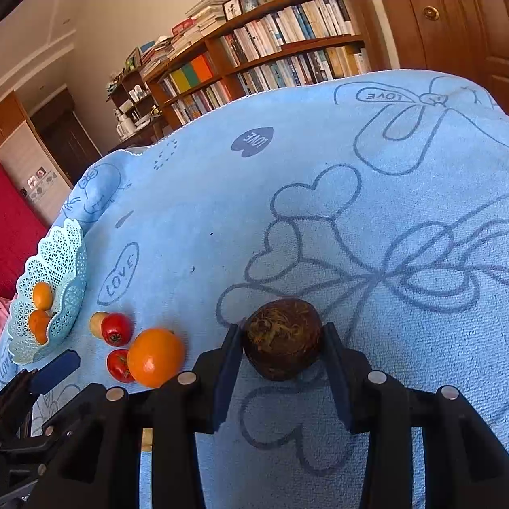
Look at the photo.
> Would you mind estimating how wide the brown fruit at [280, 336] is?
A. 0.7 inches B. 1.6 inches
B. 1.6 inches
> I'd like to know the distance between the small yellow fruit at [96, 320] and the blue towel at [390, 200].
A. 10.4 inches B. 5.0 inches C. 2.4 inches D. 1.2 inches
A. 10.4 inches
